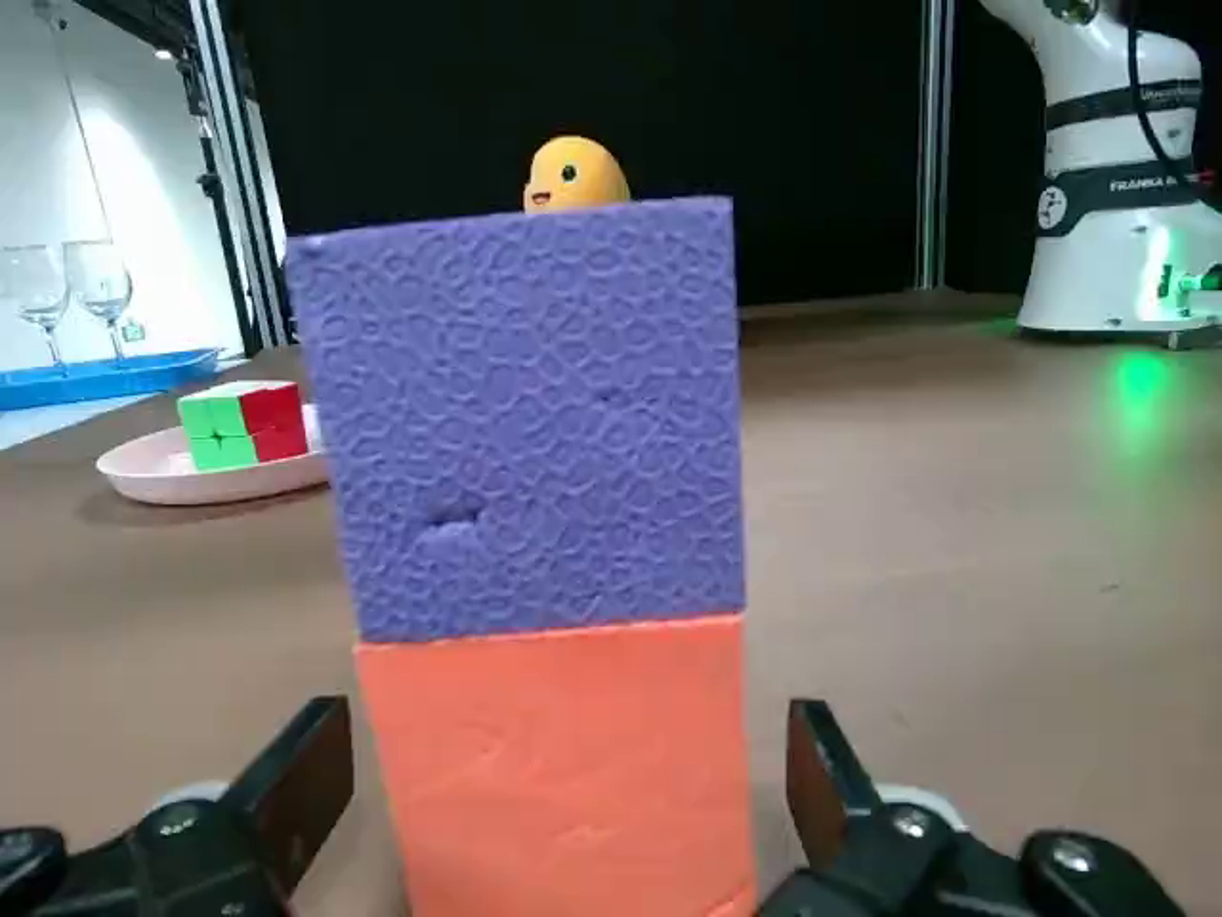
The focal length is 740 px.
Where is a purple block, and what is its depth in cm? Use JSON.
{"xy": [527, 373], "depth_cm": 10.1}
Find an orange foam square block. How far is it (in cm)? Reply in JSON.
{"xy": [566, 765], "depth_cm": 11.6}
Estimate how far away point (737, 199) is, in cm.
127.3
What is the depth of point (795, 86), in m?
1.229
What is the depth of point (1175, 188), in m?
0.617
